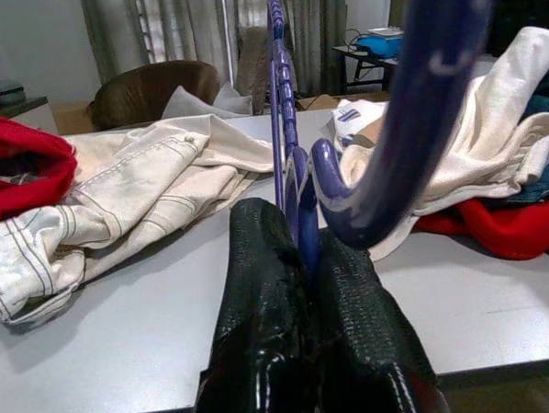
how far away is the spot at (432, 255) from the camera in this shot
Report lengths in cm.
about 31.1 cm

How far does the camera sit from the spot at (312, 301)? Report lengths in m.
about 0.071 m

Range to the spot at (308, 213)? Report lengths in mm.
about 85 mm

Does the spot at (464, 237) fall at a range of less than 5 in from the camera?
nope

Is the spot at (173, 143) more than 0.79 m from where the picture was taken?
nope

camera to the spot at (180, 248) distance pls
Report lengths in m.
about 0.348 m

